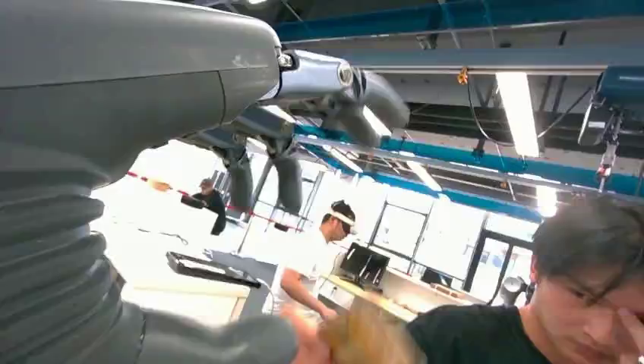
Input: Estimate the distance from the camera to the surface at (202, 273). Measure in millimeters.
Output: 490 mm
